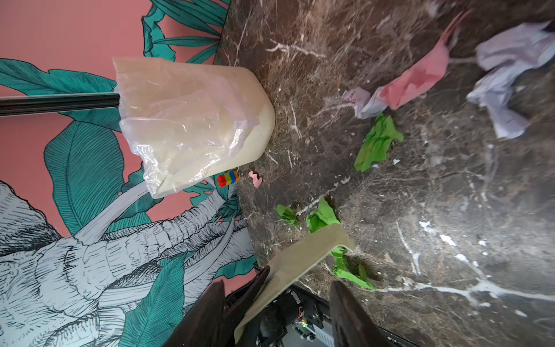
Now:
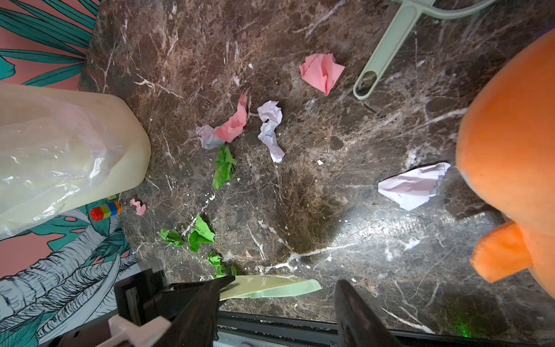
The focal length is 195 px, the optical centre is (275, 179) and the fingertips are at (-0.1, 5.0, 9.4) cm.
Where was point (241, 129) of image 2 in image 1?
[431, 86]
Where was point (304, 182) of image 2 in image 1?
out of view
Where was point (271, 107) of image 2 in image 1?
[522, 37]
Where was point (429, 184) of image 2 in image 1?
out of view
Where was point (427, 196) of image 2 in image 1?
out of view
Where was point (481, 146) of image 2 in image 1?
out of view
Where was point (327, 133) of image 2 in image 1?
out of view
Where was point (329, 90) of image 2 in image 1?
out of view
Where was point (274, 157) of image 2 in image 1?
[504, 129]
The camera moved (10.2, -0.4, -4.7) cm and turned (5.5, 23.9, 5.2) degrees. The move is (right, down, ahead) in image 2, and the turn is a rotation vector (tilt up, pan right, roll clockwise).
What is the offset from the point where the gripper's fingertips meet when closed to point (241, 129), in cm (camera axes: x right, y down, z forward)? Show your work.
Same point in image 1: (431, 86)
Lens distortion: small
Without the rotation = (431, 86) rotated by (-5.5, -23.9, -5.2) degrees = (318, 115)
Parallax in x = 318 − 241 = 77 px
Pixels from centre = 318 − 275 = 43 px
Depth = (focal length × move right − pixels from centre × move ahead) / parallax = (195 × 10.2 − 43 × (-4.7)) / 77 = (1989 − (-202.1)) / 77 = 2191.1 / 77 = 28.5 cm
Right of the camera ≈ -4.9 cm
Down from the camera ≈ -6.9 cm
From the fingertips = (right, down, depth) − fingertips = (-4.9, -6.9, 28.5) − (-0.1, 5.0, 9.4) = (-4.8, -11.9, 19.1) cm
If I closed now, would that point be between the fingertips? no
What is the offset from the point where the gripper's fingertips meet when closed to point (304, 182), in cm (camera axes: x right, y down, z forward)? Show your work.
Same point in image 1: out of view, so can't triangulate
Depth ≈ 27.1 cm
Right of the camera = (x − centre x) × depth / focal length = (304 − 275) × 27.1 / 195 = 4.0 cm
Down from the camera = (y − centre y) × depth / focal length = (182 − 179) × 27.1 / 195 = 0.4 cm
From the fingertips = (right, down, depth) − fingertips = (4.0, 0.4, 27.1) − (-0.1, 5.0, 9.4) = (4.1, -4.6, 17.7) cm
If I closed now, would that point be between the fingertips? no
